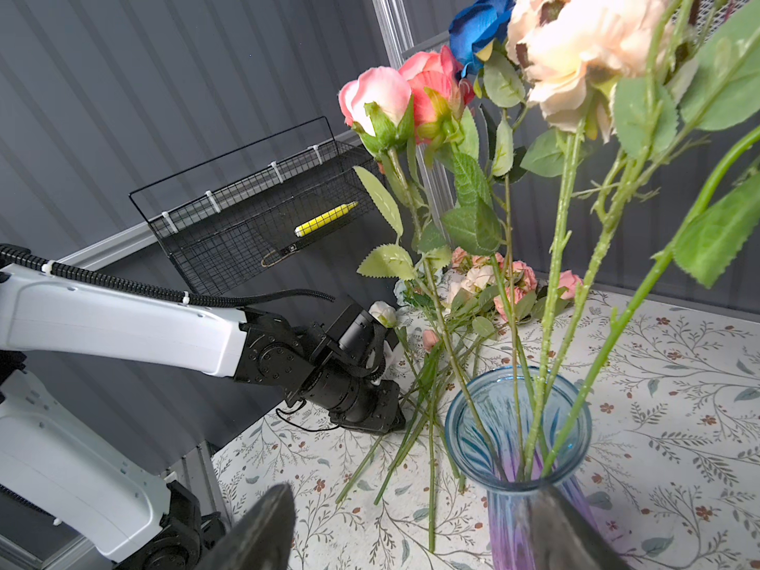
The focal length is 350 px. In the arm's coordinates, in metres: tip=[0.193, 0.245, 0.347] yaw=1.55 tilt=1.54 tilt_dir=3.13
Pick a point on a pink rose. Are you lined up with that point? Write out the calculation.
Pink rose: at (381, 85)
Where the gripper would land if lowered vertically: below the image
Offset right in the image ≈ 0.009 m
Offset up in the image ≈ 0.254 m
Image right, in the arm's axes = (cos(yaw), sin(yaw)) = (cos(1.55), sin(1.55)) = (0.021, 1.000)
Image up, in the arm's axes = (-sin(yaw), cos(yaw)) = (-1.000, 0.021)
Move = offset right · image right + offset up · image up = 0.009 · (0.021, 1.000) + 0.254 · (-1.000, 0.021) = (-0.254, 0.014) m
Target = tip + move = (0.193, 0.245) + (-0.254, 0.014) = (-0.061, 0.259) m
Length of the move = √((-0.254)² + 0.014²) = 0.254 m
Lined up (within 0.02 m)? 0.254 ≥ 0.02, so no
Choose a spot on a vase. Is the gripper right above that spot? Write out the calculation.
Vase: at (492, 389)
Where the gripper would land if lowered vertically: below the image
Offset right in the image ≈ 0.033 m
Offset up in the image ≈ 0.159 m
Image right, in the arm's axes = (cos(yaw), sin(yaw)) = (cos(1.55), sin(1.55)) = (0.021, 1.000)
Image up, in the arm's axes = (-sin(yaw), cos(yaw)) = (-1.000, 0.021)
Move = offset right · image right + offset up · image up = 0.033 · (0.021, 1.000) + 0.159 · (-1.000, 0.021) = (-0.158, 0.036) m
Target = tip + move = (0.193, 0.245) + (-0.158, 0.036) = (0.035, 0.281) m
Length of the move = √((-0.158)² + 0.036²) = 0.162 m
Lined up (within 0.02 m)? 0.162 ≥ 0.02, so no
